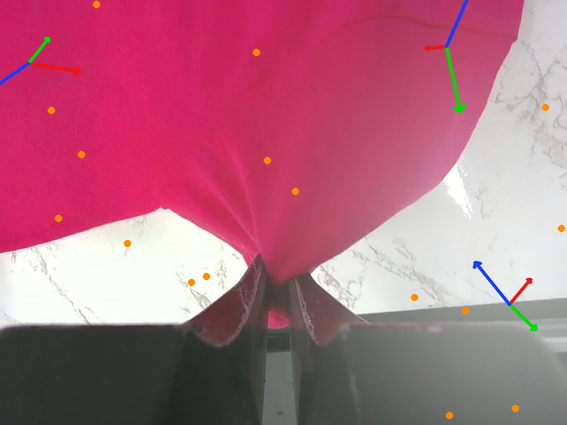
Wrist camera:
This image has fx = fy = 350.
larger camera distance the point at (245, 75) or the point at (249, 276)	The point at (245, 75).
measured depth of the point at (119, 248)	29.8 centimetres.
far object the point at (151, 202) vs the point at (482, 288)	The point at (151, 202).
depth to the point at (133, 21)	21.6 centimetres.
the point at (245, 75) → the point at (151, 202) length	12.3 centimetres.
